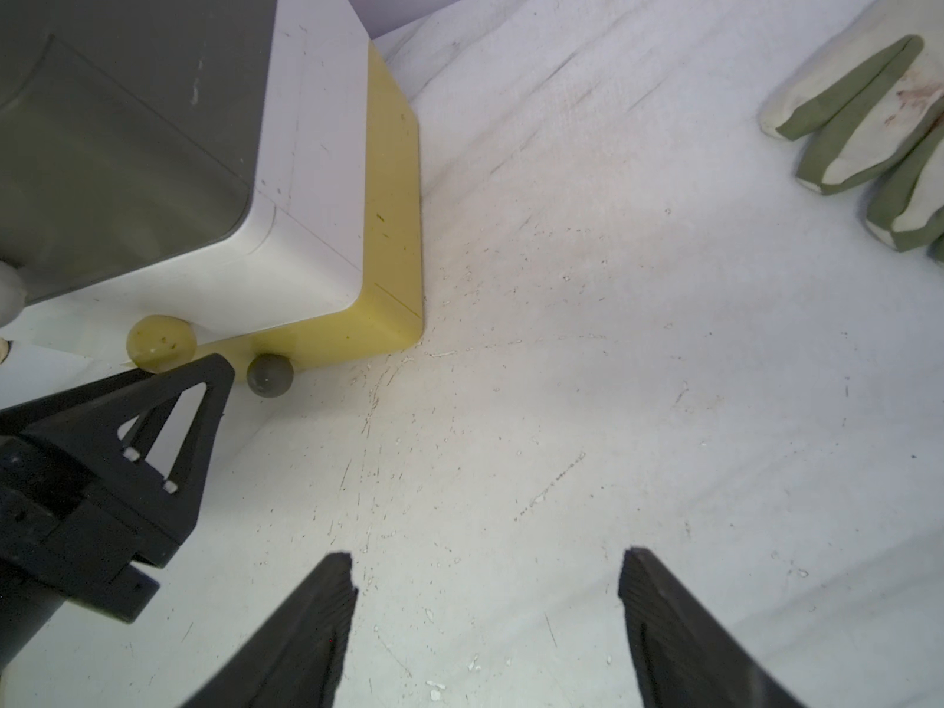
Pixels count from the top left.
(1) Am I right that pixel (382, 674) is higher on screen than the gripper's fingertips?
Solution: No.
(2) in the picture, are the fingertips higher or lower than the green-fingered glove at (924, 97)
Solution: Lower.
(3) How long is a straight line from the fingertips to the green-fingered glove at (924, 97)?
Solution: Approx. 314mm.
